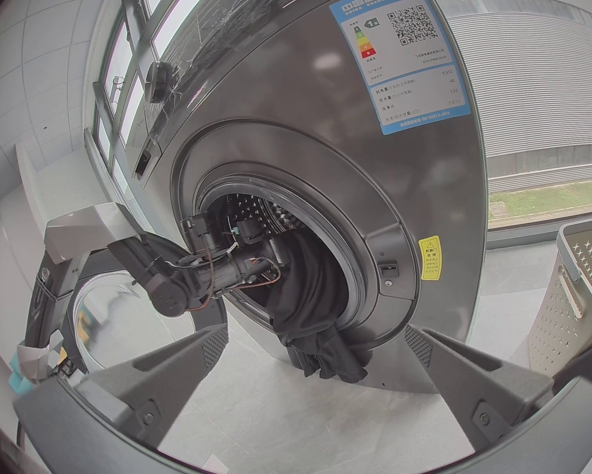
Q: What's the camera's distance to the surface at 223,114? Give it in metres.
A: 0.172 m
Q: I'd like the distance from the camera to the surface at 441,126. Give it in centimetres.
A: 9.6 cm
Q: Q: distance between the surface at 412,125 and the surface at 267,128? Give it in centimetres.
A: 12.5 cm
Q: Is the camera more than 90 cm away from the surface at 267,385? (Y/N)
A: N
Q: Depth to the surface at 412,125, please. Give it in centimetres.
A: 10.6 cm
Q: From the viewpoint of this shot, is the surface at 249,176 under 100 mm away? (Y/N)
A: N
